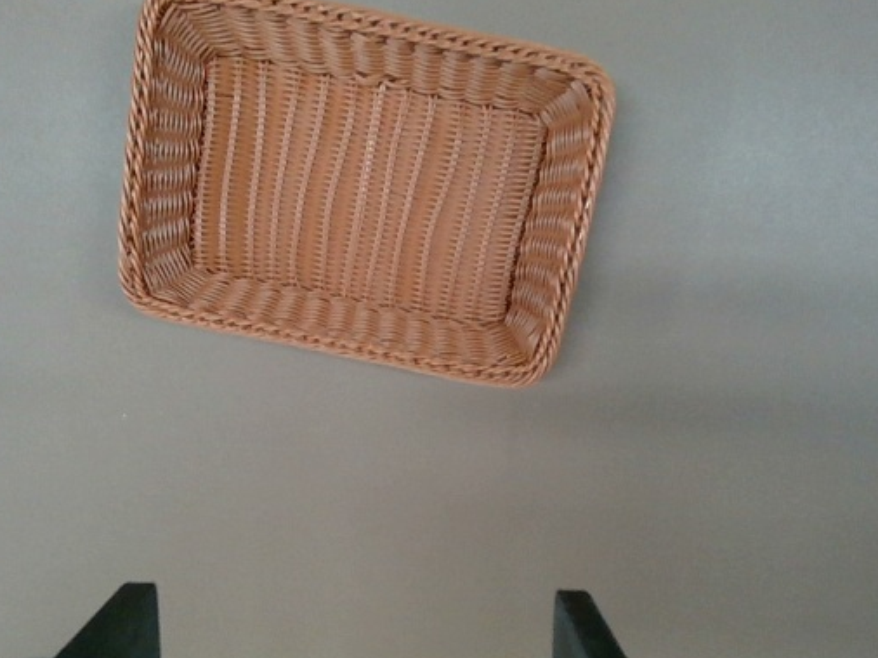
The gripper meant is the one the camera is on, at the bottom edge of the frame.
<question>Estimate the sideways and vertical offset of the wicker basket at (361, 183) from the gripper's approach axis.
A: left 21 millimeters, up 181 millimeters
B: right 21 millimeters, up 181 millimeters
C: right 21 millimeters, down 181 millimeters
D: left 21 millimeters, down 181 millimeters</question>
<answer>A</answer>
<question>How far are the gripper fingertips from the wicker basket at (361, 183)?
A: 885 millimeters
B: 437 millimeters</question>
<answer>B</answer>
